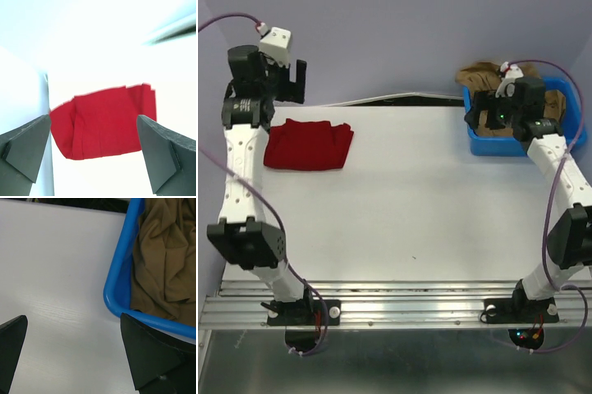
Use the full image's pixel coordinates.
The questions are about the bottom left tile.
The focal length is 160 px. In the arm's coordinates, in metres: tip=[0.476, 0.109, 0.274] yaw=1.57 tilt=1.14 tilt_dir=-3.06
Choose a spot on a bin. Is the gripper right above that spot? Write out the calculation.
Bin: at (119, 259)
Going straight down, the gripper lands at: (95, 331)
Offset right in the image ≈ 0.057 m
Offset up in the image ≈ 0.117 m
Image right, in the arm's axes = (cos(yaw), sin(yaw)) = (cos(1.57), sin(1.57)) = (0.001, 1.000)
Image up, in the arm's axes = (-sin(yaw), cos(yaw)) = (-1.000, 0.001)
Move = offset right * image right + offset up * image up = 0.057 * (0.001, 1.000) + 0.117 * (-1.000, 0.001) = (-0.117, 0.057) m
Goal = tip + move = (0.476, 0.109) + (-0.117, 0.057) = (0.359, 0.166) m
Distance to move = sqrt((-0.117)^2 + 0.057^2) = 0.130 m
Lined up (within 0.02 m)? 0.130 >= 0.02, so no
